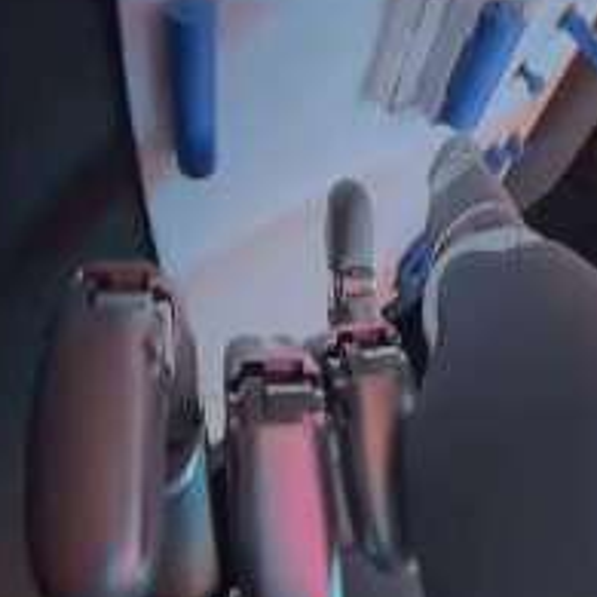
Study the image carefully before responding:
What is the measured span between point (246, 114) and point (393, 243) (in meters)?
0.207

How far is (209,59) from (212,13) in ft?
0.034

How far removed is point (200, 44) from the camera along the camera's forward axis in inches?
4.12

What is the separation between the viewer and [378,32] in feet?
0.520

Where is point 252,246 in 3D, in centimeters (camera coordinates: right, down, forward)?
(-2.4, -2.1, 21.3)

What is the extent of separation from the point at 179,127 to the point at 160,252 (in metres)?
0.059

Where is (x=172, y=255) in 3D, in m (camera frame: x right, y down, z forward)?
(-0.055, -0.014, 0.180)

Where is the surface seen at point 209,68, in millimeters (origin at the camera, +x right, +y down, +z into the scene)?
(-28, -51, 112)

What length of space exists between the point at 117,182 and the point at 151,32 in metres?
0.047

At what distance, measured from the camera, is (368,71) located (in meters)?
0.174

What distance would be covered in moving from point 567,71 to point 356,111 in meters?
0.292

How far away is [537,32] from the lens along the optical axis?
217mm

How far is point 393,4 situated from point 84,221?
0.137 metres

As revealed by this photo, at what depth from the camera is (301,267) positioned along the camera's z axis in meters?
0.255

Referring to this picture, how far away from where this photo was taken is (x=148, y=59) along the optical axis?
0.380 ft

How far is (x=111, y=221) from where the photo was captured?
0.499 feet

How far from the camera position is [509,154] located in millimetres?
325

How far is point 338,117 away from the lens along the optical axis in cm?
18.5
